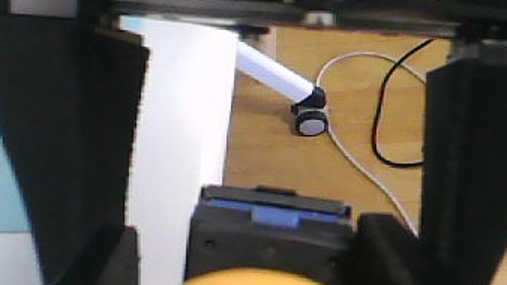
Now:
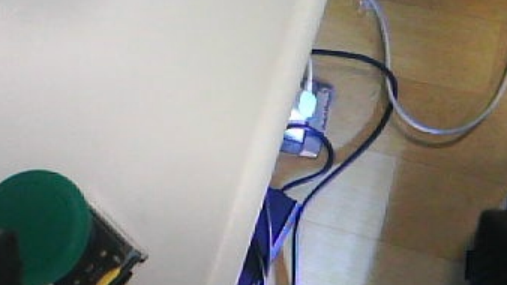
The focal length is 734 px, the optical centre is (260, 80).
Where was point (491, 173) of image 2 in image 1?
out of view
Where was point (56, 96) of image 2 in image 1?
out of view
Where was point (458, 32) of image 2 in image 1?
out of view
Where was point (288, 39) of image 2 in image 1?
out of view
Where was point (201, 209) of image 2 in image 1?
out of view
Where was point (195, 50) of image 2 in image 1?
out of view
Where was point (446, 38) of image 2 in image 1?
out of view
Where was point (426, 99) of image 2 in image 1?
out of view
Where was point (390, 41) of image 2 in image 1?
out of view
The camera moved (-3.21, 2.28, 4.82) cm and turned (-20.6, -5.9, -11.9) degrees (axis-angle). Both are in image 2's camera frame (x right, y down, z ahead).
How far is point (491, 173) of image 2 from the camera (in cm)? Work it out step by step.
In image 1: out of view, so can't triangulate
Depth ~ 104.0 cm
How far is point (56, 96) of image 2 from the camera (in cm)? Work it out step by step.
In image 1: out of view, so can't triangulate
Depth ~ 33.4 cm
